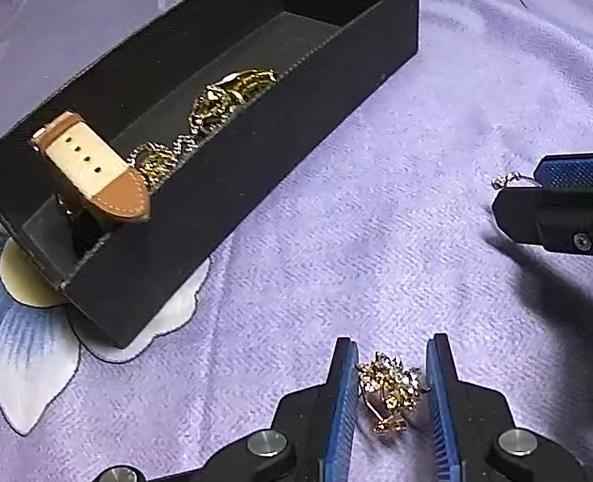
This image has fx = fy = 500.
In camera coordinates, the surface at (x=532, y=67) has a depth of 0.202 m.
The gold brooch at (x=392, y=394) appears at a camera distance of 0.126 m.
The Euclidean distance from the surface at (x=216, y=356) to the gold brooch at (x=392, y=394) measures 0.058 m.
The surface at (x=423, y=121) is at a depth of 0.199 m.
Measured from the camera, the surface at (x=174, y=51) is 0.229 m away.
The distance separating the surface at (x=423, y=121) and the surface at (x=74, y=47) is roughly 0.242 m.
Of the two, the surface at (x=232, y=191) and the surface at (x=74, y=47), the one nearest the camera is the surface at (x=232, y=191).
